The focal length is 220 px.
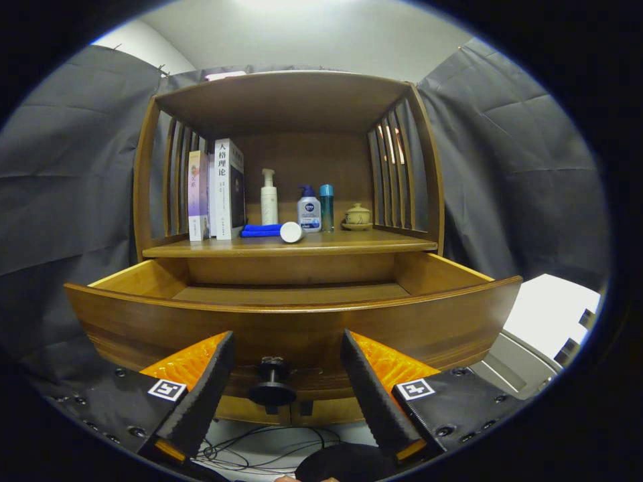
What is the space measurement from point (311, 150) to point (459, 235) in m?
0.78

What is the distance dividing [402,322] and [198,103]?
59.0cm

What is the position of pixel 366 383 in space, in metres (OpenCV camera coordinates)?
(0.026, 0.082, 0.088)

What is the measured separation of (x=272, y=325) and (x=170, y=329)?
0.09m

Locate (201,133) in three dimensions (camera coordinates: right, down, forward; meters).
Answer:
(-0.354, -0.393, 0.530)

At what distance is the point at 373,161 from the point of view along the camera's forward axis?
637mm

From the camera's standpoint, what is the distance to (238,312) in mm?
135

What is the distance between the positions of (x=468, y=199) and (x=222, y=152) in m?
1.03

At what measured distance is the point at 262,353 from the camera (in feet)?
0.46

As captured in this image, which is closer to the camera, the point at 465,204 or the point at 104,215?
the point at 104,215

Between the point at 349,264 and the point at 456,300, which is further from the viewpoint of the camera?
the point at 349,264

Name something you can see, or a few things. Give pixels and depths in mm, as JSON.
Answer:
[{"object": "blue-capped bottle", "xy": [309, 211], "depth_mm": 546}, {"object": "blue cloth", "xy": [260, 227], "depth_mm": 497}, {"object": "small lidded pot", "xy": [357, 216], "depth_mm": 586}, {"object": "white pump bottle", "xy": [269, 197], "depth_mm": 553}, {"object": "white cylinder", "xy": [291, 232], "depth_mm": 383}, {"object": "countertop", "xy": [327, 244], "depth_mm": 353}]

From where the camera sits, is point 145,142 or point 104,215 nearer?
point 145,142

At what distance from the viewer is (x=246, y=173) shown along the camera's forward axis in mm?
631

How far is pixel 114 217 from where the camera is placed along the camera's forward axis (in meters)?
0.60

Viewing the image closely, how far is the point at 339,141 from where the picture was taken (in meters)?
0.65

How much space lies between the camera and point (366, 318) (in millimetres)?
146

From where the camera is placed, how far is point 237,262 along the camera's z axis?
44.5cm
